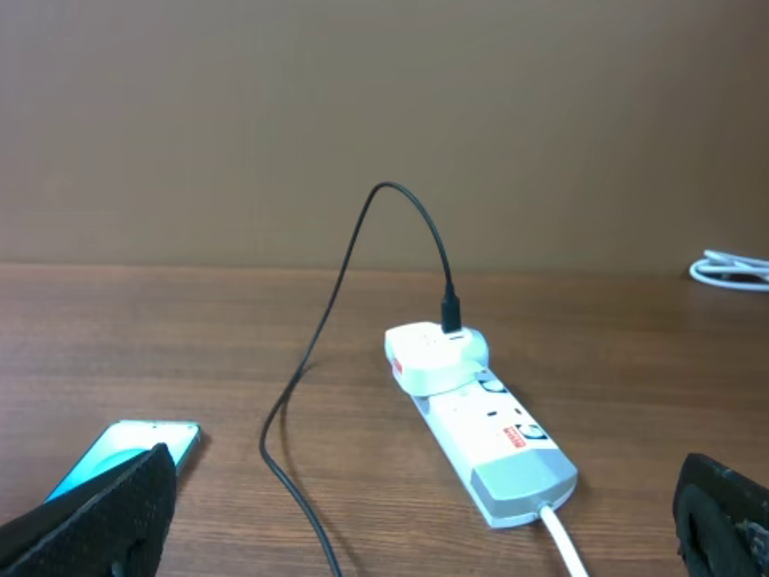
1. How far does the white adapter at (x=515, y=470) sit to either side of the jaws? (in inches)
Just about 2.1 in right.
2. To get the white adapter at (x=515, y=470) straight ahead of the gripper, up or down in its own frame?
You'd move down.
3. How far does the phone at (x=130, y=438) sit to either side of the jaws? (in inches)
Just about 8.1 in left.
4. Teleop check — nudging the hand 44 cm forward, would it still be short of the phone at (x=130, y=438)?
no
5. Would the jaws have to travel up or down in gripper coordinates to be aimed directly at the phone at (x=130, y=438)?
Move the gripper down.
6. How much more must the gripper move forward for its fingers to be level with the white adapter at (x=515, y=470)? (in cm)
That'd be 17.0 cm.
